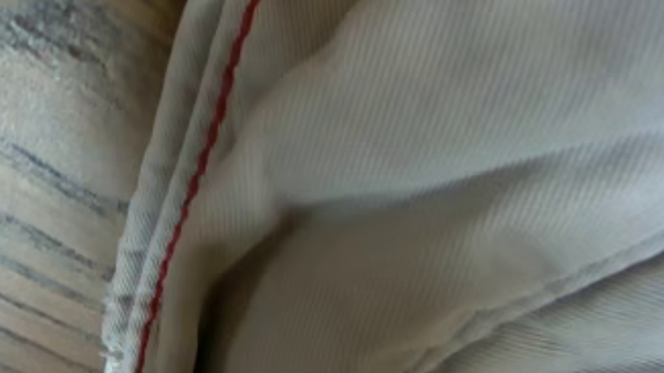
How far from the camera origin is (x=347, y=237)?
0.292 feet

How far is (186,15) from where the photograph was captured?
7.0 centimetres

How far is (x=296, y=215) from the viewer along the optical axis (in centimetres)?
8.7

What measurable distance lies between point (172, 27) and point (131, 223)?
2.7cm

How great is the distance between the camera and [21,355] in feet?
0.31

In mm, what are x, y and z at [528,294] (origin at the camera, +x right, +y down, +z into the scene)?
(26, 15, 95)

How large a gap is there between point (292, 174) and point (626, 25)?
0.131ft

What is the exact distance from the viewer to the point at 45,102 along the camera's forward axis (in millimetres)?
72

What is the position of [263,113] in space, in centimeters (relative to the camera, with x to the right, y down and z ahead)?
(-0.8, -0.9, 7.8)

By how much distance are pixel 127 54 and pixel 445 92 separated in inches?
1.41

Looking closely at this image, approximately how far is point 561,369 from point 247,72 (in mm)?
64

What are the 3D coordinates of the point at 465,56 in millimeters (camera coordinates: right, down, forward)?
(14, -14, 76)

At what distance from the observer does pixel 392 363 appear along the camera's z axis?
0.09 meters

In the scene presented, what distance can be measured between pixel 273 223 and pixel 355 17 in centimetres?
2.8

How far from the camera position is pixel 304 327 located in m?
0.09

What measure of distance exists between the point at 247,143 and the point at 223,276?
0.02 meters

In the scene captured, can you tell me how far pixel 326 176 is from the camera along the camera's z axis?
8.3 cm

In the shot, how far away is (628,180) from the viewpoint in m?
0.09
